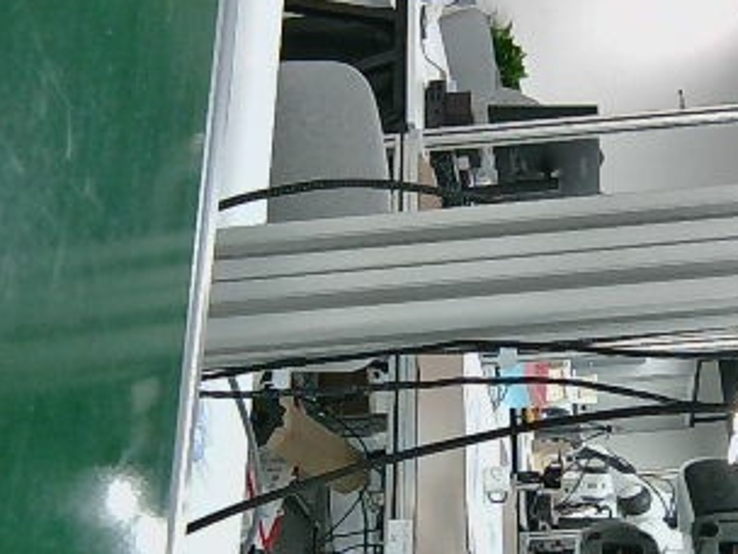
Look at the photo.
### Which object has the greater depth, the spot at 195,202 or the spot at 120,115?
The spot at 195,202.

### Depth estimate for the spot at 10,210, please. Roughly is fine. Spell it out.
Twenty-six centimetres.

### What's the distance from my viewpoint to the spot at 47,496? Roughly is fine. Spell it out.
Twenty-six centimetres.

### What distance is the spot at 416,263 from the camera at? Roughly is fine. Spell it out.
Fifty-one centimetres.

